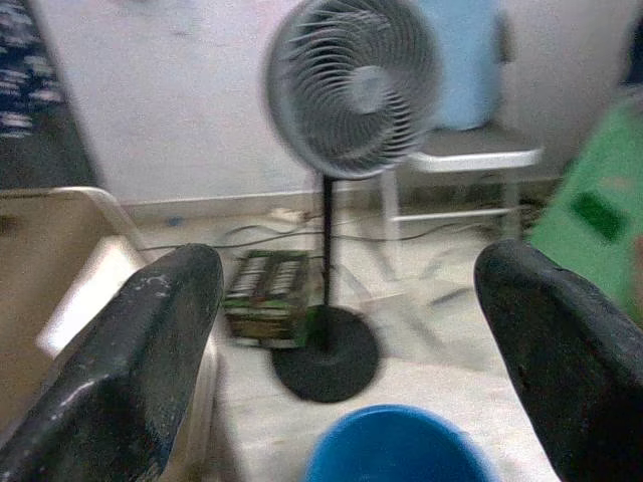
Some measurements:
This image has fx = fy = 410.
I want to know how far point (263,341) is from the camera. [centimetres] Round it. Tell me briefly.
In this image, the depth of point (263,341) is roughly 99 centimetres.

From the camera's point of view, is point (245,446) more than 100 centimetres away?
No.

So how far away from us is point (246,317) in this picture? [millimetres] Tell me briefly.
In camera coordinates, point (246,317) has a depth of 957 millimetres.

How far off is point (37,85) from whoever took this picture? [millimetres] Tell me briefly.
The distance from the camera to point (37,85) is 923 millimetres.

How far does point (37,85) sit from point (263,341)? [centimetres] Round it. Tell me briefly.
The segment joining point (263,341) and point (37,85) has a length of 78 centimetres.

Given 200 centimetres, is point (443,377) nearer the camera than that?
Yes.

